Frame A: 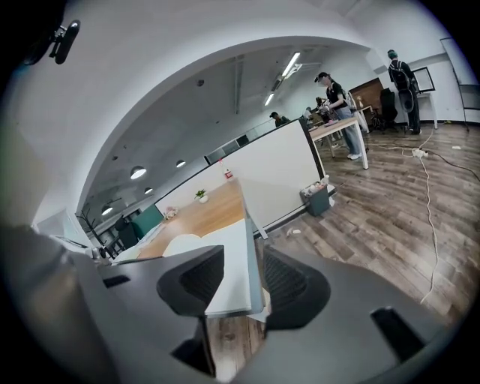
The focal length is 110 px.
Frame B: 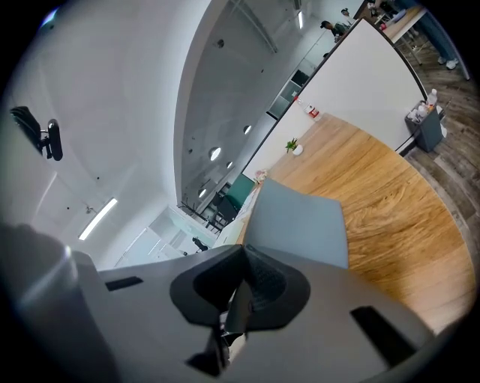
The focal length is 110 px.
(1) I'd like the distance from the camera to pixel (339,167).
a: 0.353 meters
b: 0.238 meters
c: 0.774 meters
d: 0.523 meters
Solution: b: 0.238 meters
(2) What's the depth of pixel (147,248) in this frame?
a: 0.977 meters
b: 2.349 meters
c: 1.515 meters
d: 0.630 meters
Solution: b: 2.349 meters
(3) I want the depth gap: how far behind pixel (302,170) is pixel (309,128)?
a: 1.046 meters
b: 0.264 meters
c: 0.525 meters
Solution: b: 0.264 meters
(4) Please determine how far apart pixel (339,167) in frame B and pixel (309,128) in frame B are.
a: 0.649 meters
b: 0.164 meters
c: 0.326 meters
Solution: a: 0.649 meters
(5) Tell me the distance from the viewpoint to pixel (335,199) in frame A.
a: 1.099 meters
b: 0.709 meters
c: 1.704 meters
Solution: a: 1.099 meters
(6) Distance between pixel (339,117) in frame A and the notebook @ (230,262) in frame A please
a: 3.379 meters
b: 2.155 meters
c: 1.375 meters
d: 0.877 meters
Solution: b: 2.155 meters
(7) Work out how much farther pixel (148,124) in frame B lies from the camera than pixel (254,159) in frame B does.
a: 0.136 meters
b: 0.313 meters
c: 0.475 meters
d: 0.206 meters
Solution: b: 0.313 meters
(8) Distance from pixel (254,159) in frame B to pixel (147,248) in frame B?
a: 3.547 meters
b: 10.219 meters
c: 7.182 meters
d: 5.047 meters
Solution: a: 3.547 meters
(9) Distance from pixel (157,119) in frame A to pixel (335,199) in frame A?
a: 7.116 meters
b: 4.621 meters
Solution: b: 4.621 meters
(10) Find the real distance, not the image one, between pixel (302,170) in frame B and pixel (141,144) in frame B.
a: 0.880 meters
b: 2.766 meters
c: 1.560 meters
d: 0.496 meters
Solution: b: 2.766 meters
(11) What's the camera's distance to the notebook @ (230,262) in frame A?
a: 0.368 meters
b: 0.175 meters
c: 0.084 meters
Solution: b: 0.175 meters
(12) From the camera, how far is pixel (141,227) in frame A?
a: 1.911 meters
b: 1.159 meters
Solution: b: 1.159 meters
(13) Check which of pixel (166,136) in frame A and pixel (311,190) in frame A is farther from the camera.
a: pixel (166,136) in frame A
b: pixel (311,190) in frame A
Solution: a: pixel (166,136) in frame A
